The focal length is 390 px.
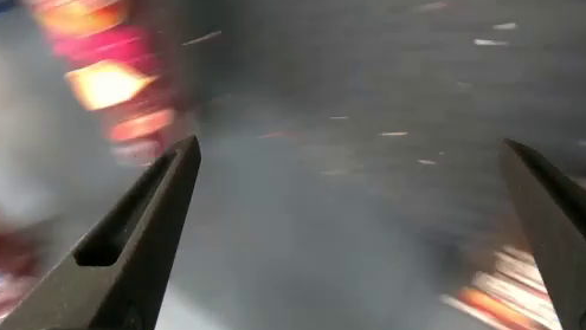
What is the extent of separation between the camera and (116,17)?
292 mm

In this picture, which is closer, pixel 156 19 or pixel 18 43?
pixel 156 19

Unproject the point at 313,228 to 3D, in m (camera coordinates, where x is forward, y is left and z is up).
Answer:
(0.348, -0.019, -0.057)

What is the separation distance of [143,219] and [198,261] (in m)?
0.255

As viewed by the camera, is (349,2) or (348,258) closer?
(349,2)

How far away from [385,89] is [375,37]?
3.9cm

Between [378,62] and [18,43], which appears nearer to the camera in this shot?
[378,62]

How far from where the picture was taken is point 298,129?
0.351 metres

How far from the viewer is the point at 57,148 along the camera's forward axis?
395 millimetres

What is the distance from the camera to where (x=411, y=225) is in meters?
0.342

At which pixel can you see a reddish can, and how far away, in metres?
[102,56], 0.301 metres

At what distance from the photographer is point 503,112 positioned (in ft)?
0.782

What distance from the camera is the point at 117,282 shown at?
0.244ft

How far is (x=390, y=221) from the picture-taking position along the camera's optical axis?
0.342 m

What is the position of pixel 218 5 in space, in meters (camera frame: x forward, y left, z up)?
(0.338, 0.064, 0.138)

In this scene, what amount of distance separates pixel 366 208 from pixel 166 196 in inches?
10.55

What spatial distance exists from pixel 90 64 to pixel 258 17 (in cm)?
13.4

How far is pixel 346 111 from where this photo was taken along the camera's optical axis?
31.0 centimetres
